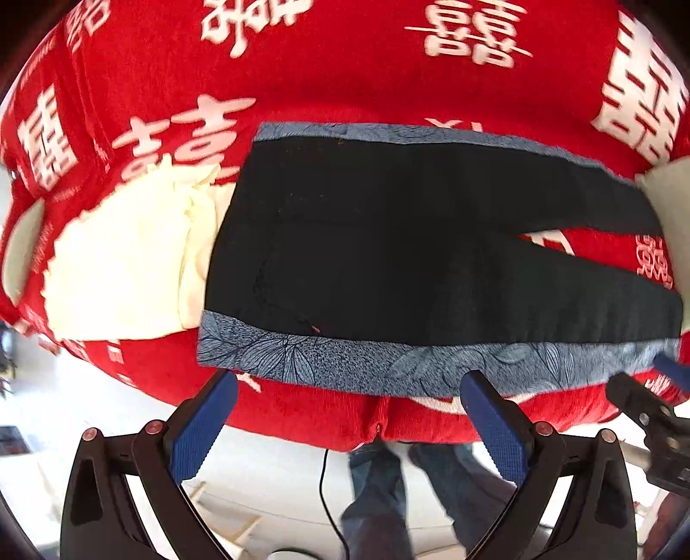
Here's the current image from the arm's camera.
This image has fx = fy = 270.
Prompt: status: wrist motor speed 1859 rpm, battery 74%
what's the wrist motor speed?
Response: the wrist motor speed is 1859 rpm.

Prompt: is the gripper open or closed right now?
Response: the gripper at the bottom is open, with its blue-padded jaws spread apart.

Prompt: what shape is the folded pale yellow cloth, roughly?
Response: roughly rectangular, with uneven edges

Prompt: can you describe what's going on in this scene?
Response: a pair of black pants with grey patterned side panels is laid out on a red cover with pale chinese characters. a folded pale yellow cloth sits to the left of them. gripper jaws with blue pads show at the bottom, and someone's legs are visible below the cover.

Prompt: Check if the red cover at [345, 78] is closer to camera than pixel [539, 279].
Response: No

